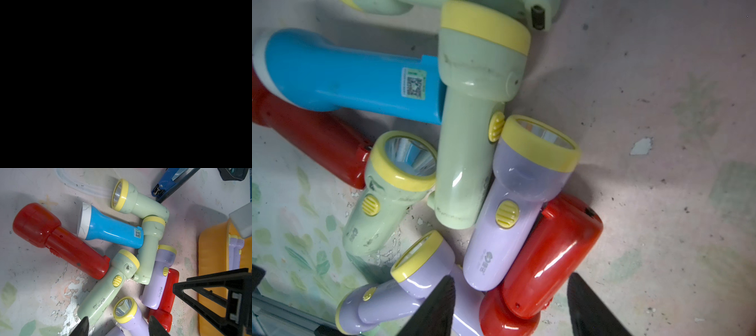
Before approaching the blue-and-black stapler at pixel (171, 181), how far must I move horizontally and vertically to be lined up? A rough figure will do.

The offset is 12 centimeters right and 14 centimeters up.

How far would the fingers have to move in a straight line to touch the lilac flashlight at pixel (127, 313)? A rough figure will do.

Around 7 centimeters, I'd say.

Approach-axis distance from fingertips to the blue-and-black stapler at pixel (171, 181), please. A rough figure will do.

Something like 21 centimeters.

